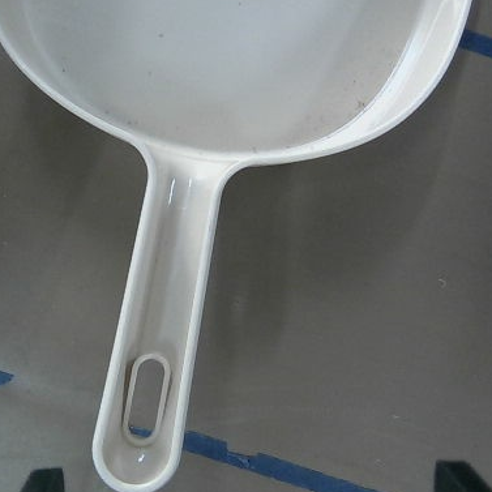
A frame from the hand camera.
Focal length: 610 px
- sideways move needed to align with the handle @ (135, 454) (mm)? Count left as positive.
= +35
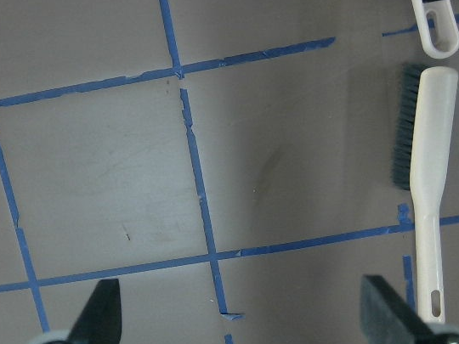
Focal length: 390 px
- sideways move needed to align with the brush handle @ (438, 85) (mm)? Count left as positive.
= -222
